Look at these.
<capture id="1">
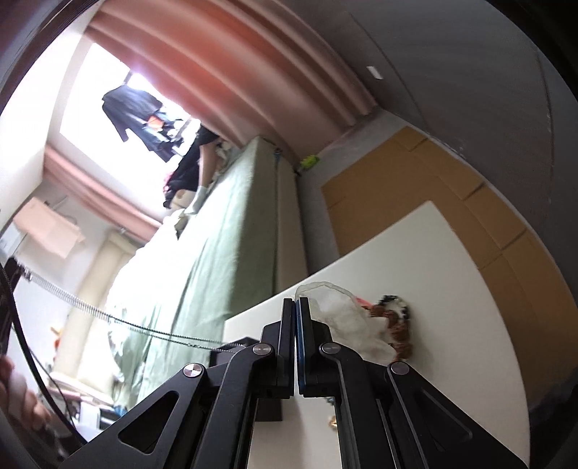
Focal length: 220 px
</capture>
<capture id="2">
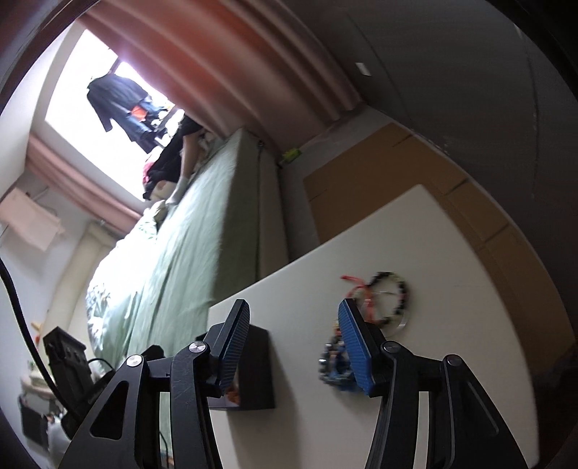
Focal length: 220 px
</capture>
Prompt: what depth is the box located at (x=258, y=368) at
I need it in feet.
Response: 0.8 feet

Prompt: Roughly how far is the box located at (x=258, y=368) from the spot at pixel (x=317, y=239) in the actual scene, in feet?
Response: 2.5 feet

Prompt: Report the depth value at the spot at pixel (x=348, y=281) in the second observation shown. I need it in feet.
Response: 0.8 feet

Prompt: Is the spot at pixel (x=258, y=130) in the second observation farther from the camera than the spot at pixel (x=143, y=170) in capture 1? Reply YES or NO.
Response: NO

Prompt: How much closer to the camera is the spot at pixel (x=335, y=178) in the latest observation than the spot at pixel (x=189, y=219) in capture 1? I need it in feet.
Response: 1.5 feet

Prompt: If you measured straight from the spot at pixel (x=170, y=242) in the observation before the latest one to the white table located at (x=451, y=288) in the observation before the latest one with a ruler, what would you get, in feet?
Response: 5.5 feet

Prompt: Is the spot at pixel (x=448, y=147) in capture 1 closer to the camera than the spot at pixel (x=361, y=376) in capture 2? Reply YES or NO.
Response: NO

